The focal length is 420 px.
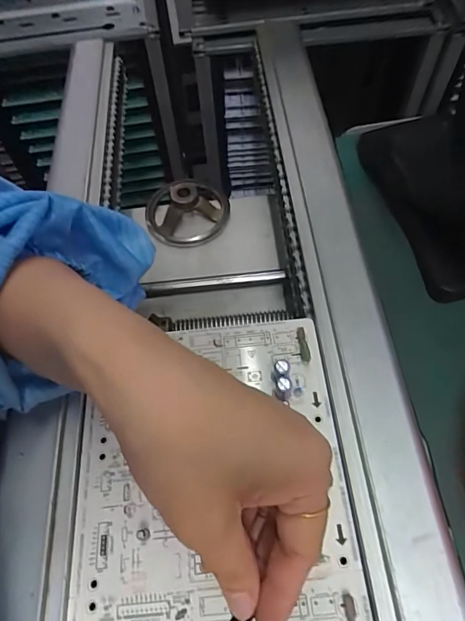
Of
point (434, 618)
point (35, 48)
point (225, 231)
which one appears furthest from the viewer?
point (35, 48)

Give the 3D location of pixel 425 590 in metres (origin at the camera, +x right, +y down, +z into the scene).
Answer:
(0.096, 0.140, 0.208)

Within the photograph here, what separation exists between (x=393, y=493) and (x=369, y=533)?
0.081 ft

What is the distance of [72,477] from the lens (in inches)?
9.91

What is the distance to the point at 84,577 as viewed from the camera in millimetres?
229

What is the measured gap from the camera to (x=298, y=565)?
172 mm

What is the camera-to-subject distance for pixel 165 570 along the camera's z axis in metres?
0.228

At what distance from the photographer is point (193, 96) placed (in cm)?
126.9

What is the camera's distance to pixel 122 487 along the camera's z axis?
250 mm

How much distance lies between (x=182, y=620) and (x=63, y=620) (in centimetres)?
6.2

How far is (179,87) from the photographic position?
4.123ft

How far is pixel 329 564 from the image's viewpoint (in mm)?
224

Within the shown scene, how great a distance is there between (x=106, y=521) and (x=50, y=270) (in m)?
0.147

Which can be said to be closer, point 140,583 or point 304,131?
point 140,583

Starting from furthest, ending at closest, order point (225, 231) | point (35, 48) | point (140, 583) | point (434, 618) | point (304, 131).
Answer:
point (35, 48)
point (225, 231)
point (304, 131)
point (140, 583)
point (434, 618)

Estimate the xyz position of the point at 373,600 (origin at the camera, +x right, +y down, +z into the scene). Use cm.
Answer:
(7.1, 14.6, 21.0)

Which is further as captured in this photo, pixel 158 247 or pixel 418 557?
pixel 158 247

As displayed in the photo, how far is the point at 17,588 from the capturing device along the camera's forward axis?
21.6 cm

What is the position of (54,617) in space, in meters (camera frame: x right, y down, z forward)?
(-0.092, 0.159, 0.216)

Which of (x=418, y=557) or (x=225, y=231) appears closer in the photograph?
(x=418, y=557)

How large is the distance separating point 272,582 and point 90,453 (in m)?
0.137

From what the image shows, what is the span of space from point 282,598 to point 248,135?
57.9 cm

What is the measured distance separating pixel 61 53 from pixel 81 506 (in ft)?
1.805
